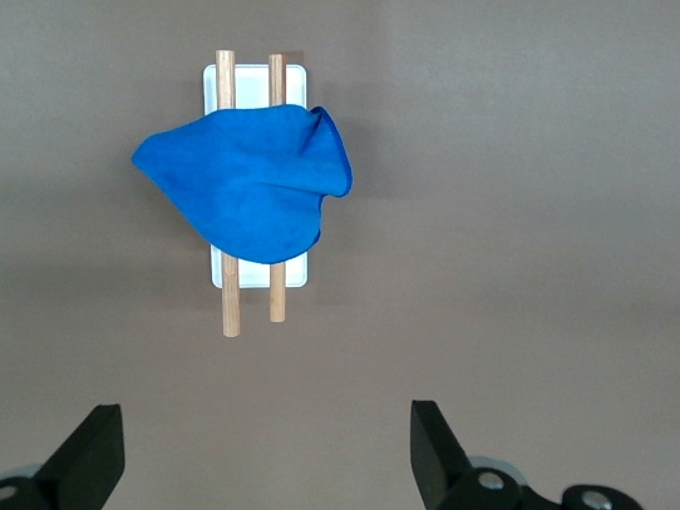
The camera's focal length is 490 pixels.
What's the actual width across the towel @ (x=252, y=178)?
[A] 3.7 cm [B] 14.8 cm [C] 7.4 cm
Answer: B
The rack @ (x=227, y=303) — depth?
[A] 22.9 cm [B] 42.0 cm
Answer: B
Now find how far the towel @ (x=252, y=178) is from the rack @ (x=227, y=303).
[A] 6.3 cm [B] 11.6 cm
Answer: B
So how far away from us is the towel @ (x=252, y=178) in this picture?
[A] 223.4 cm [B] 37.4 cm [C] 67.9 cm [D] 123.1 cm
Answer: B
